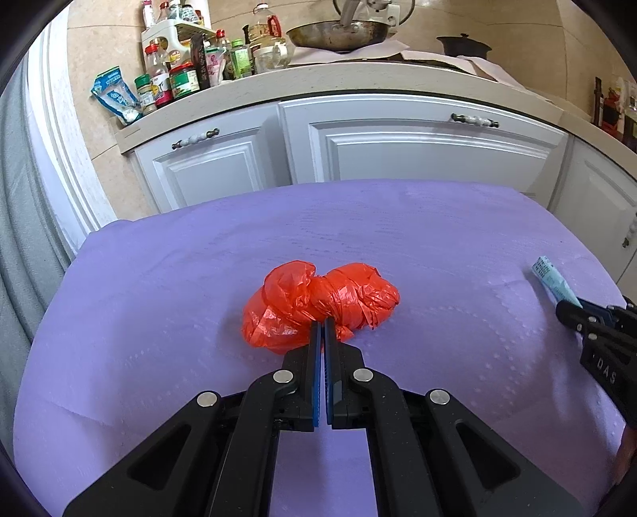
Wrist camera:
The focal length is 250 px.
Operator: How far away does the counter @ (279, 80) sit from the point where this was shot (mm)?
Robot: Around 360 millimetres
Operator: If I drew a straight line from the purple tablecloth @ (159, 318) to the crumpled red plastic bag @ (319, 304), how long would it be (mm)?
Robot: Around 151 millimetres
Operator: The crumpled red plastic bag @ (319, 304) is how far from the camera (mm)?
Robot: Around 120 millimetres
